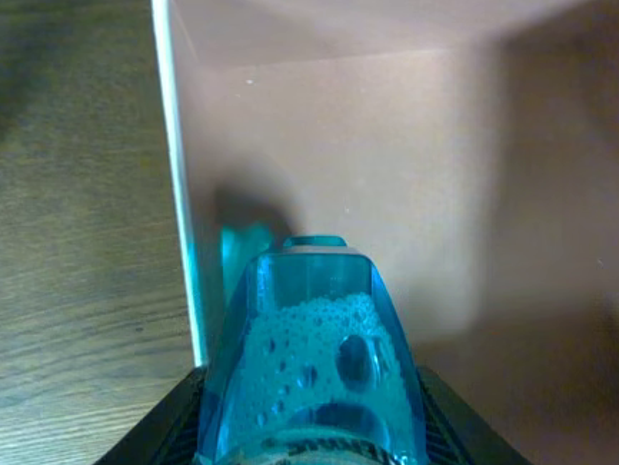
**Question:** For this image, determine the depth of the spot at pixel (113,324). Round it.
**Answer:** roughly 22 centimeters

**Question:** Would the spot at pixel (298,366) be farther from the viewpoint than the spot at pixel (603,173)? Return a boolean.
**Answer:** false

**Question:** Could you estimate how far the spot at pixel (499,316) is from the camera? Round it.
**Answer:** roughly 23 centimeters

